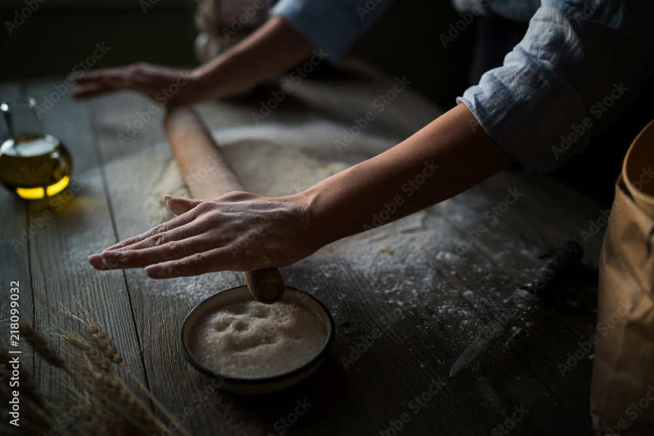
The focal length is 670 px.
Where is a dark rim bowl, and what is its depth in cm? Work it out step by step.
Position in the image: (263, 381)
Endpoints: (180, 342), (332, 340)
Span in the image = √((332 - 180)² + (342 - 340)²) = 152 px
Physical span ≈ 11.7 cm
Depth = focal length · physical span / span in the image = 670 · 11.7 / 152 = 51.6 cm
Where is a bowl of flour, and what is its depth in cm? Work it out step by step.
Position in the image: (257, 340)
Endpoints: (181, 342), (333, 336)
Span in the image = √((333 - 181)² + (342 - 336)²) = 152 px
Physical span ≈ 12.0 cm
Depth = focal length · physical span / span in the image = 670 · 12.0 / 152 = 52.9 cm
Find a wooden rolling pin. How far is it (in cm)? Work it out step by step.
Position in the image: (212, 183)
Endpoints: (173, 106), (275, 301)
Span in the image = √((275 - 173)² + (301 - 106)²) = 220 px
Physical span ≈ 24.4 cm
Depth = focal length · physical span / span in the image = 670 · 24.4 / 220 = 74.3 cm
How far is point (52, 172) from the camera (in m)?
0.762
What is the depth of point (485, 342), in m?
0.567
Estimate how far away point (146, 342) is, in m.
0.564
